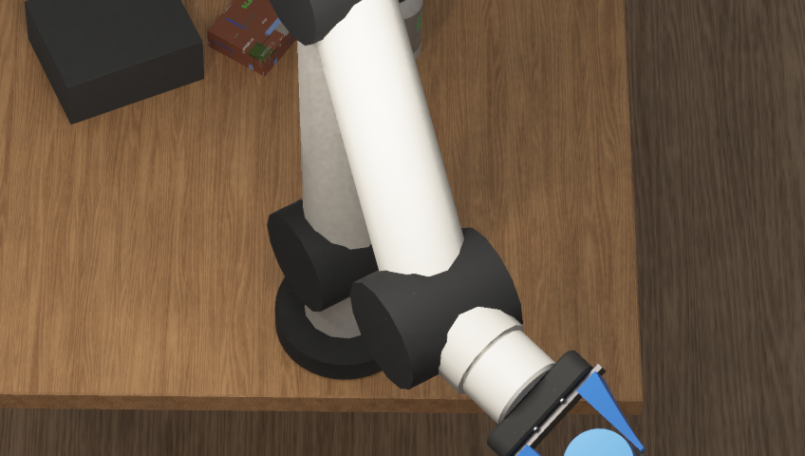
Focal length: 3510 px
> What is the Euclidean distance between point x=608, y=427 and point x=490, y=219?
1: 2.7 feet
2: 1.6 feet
1
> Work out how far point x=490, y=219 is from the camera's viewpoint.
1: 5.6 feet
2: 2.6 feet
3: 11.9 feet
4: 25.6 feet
3
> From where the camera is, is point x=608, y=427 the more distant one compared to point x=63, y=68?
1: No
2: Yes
2
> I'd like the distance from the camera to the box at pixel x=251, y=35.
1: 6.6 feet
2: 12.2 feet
2
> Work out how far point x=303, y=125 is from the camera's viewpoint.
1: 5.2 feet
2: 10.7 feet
2
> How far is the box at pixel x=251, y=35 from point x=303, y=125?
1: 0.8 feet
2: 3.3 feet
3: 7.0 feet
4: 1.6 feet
4
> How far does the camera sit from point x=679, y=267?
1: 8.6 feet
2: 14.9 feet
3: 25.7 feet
2
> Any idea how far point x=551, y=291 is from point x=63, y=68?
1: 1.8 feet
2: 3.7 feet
1
